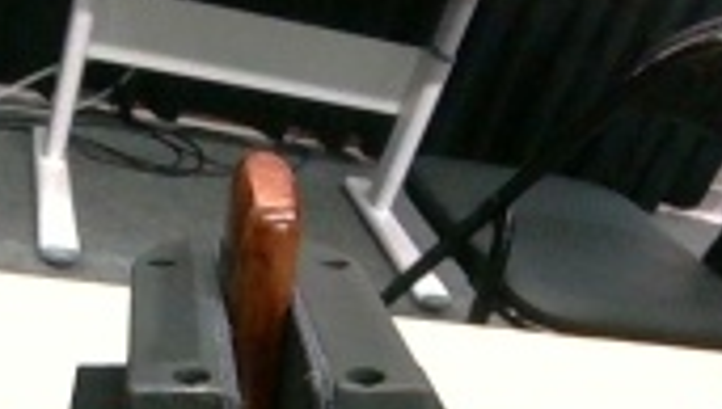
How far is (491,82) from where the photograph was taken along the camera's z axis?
2.393 metres

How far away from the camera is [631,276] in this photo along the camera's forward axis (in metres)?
1.157

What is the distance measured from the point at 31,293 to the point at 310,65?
1566mm

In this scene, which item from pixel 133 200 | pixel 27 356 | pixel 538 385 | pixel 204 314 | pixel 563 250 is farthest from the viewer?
pixel 133 200

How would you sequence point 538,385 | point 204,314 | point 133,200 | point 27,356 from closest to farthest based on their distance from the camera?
point 204,314
point 27,356
point 538,385
point 133,200

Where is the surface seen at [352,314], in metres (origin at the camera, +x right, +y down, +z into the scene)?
(-0.001, 0.011, 0.091)

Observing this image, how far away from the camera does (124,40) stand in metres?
1.781

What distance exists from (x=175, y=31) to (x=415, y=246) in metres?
0.665

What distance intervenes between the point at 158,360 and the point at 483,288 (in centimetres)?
99.1

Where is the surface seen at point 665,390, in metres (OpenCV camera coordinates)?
(0.167, 0.107, 0.559)

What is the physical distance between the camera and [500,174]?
1329mm

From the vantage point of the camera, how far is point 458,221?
113.8 cm

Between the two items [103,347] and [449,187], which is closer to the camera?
[103,347]

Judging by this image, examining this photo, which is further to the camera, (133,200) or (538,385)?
(133,200)

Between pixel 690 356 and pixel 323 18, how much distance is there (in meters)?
1.563

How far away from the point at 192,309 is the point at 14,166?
182.4cm

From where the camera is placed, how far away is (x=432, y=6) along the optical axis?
213.4 cm

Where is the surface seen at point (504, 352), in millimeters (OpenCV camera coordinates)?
(76, 83, 530)

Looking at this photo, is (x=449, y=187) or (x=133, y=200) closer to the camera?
(x=449, y=187)

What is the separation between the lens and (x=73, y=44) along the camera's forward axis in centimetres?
167.8

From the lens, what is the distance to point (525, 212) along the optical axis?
4.027ft

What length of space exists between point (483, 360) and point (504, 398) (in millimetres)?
32

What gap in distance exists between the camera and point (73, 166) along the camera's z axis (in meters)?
1.865
